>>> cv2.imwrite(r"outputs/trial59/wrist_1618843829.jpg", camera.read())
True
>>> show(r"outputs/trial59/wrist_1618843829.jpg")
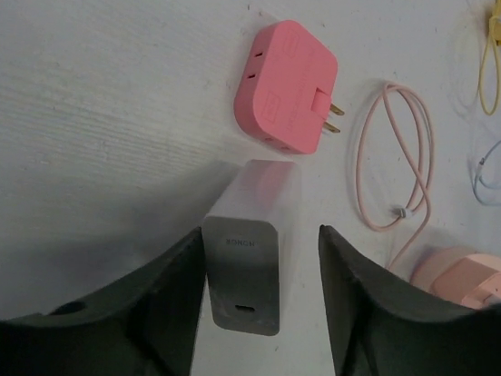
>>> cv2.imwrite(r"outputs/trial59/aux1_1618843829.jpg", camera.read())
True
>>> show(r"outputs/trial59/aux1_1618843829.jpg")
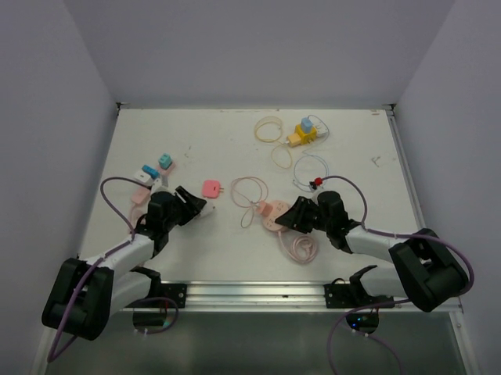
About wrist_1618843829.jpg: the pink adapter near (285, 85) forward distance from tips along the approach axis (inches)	3
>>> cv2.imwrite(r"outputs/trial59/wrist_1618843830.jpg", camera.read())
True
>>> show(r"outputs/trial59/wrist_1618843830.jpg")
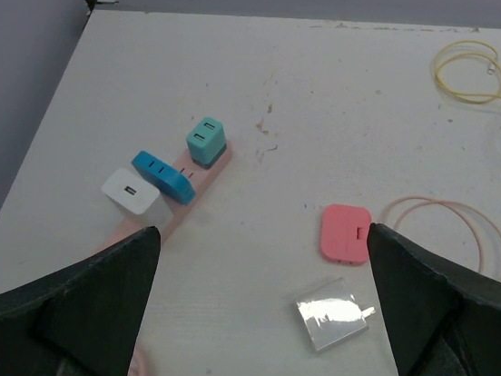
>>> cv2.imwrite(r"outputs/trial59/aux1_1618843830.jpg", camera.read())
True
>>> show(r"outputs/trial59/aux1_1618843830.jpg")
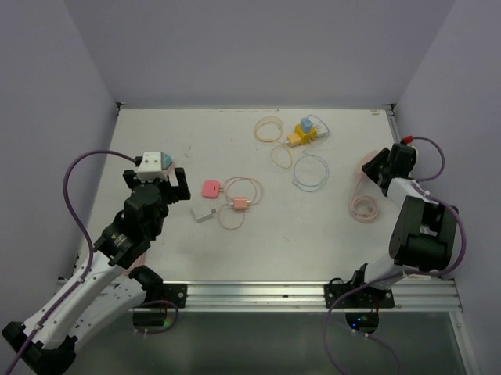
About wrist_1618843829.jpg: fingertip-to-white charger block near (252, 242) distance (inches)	1
